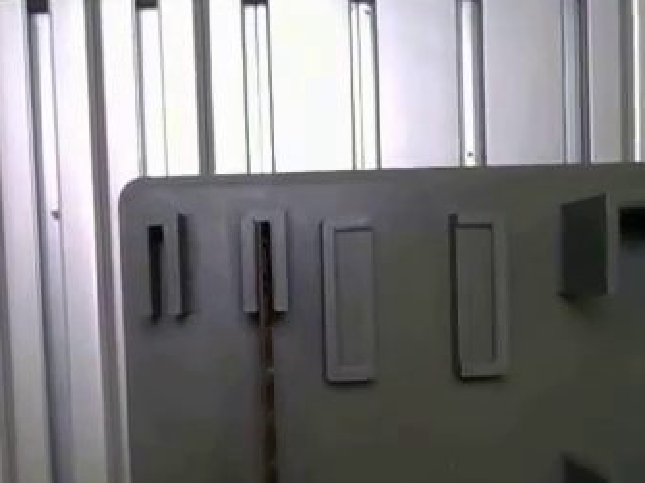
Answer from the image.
Pixel (x=400, y=24) lies at roughly 11.5 in from the camera.
The grey plastic tray at (x=429, y=422) lies at a distance from pixel (x=178, y=402) of about 3.6 in.
From where the picture was taken, pixel (x=512, y=82) is about 11.6 in away.
In camera coordinates, the grey plastic tray at (x=429, y=422) has a depth of 10.9 in.
In camera coordinates, pixel (x=336, y=43) has a depth of 11.4 in.
Looking through the camera, pixel (x=255, y=350) is about 10.8 in away.
